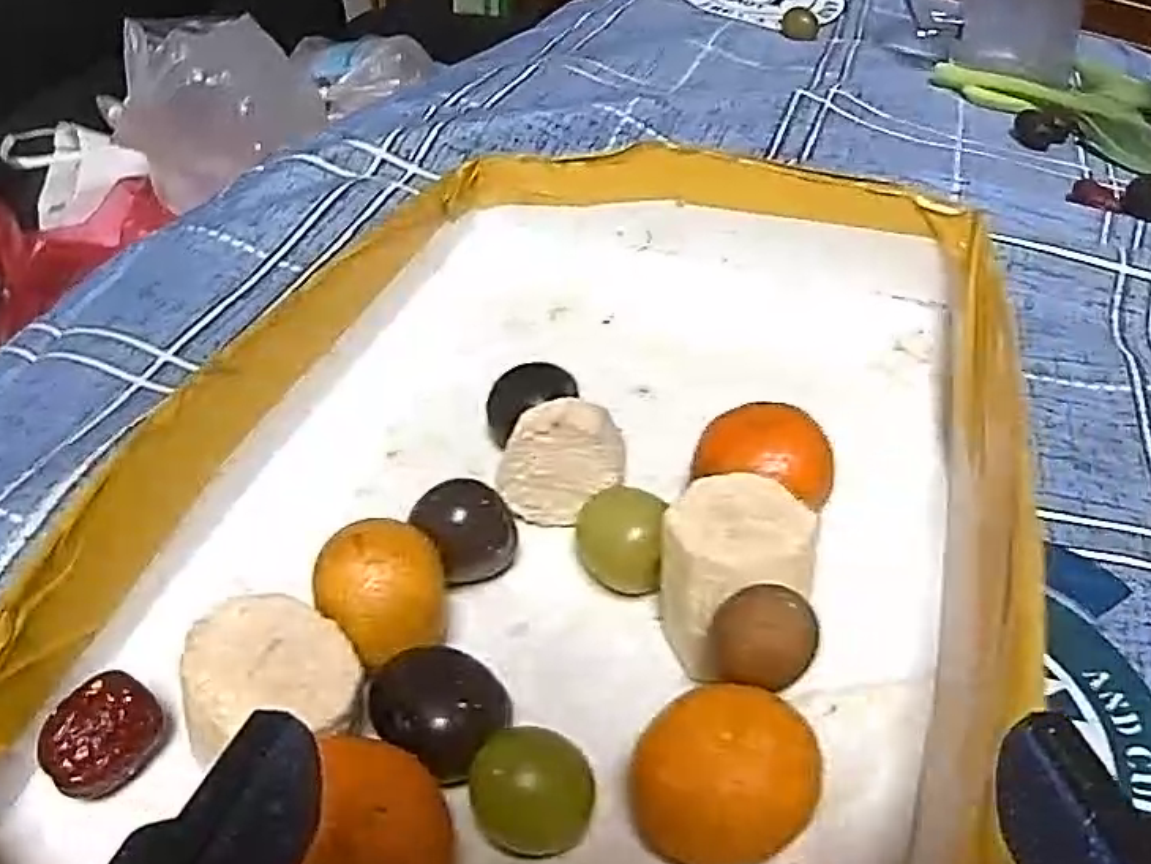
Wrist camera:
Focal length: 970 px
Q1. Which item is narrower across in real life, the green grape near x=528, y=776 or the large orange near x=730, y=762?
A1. the green grape

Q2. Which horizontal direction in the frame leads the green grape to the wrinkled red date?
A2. left

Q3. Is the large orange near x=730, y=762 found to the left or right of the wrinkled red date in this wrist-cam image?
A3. right

